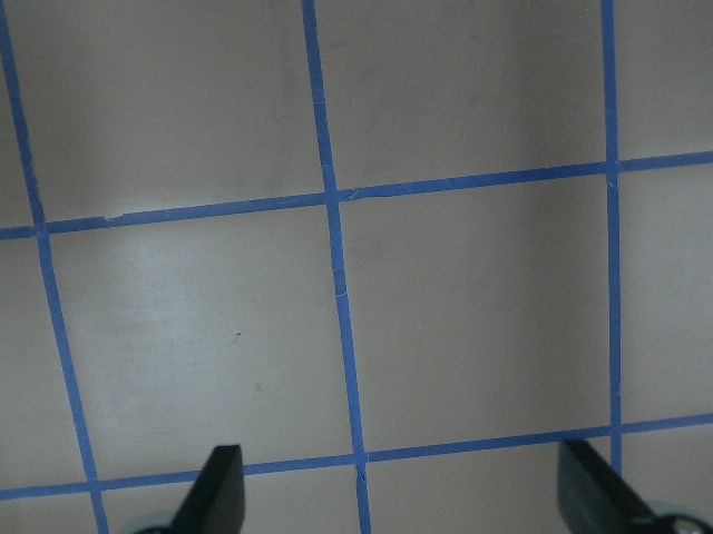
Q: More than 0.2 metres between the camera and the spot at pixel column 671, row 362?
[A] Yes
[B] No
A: A
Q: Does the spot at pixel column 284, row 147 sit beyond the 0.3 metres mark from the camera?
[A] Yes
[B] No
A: A
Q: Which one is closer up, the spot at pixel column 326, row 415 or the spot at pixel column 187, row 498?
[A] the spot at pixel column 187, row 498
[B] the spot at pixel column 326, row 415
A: A
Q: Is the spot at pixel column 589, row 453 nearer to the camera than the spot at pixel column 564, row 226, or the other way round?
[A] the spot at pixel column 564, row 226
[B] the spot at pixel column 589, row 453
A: B
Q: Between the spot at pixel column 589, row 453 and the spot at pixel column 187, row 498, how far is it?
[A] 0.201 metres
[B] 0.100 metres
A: B
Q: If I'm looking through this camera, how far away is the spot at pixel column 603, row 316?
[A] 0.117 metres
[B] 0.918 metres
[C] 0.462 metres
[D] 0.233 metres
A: C
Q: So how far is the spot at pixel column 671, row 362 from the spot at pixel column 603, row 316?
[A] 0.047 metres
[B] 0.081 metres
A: B
